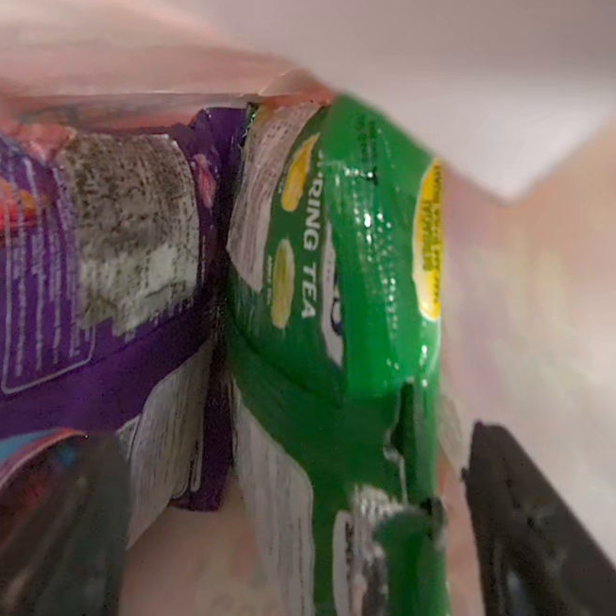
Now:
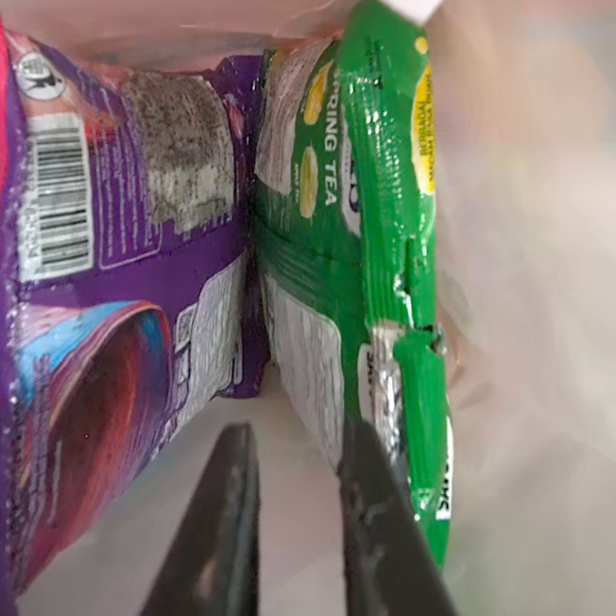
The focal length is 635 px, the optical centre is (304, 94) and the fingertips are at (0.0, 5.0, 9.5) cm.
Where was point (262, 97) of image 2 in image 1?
[239, 159]
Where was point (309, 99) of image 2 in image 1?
[289, 178]
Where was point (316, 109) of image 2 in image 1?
[295, 192]
